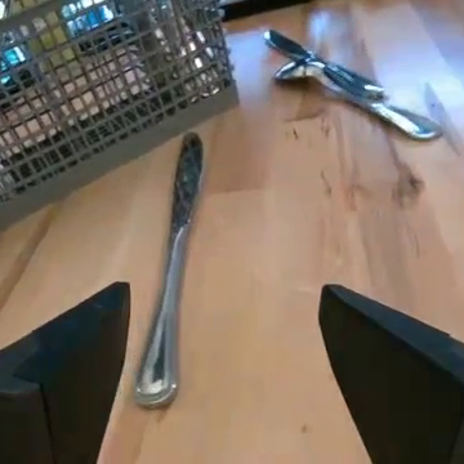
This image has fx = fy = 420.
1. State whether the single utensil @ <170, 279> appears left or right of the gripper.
left
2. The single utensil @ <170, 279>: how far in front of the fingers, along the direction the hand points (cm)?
about 12.2 centimetres
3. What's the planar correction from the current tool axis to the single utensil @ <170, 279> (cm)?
left: 1.9 centimetres, down: 5.0 centimetres
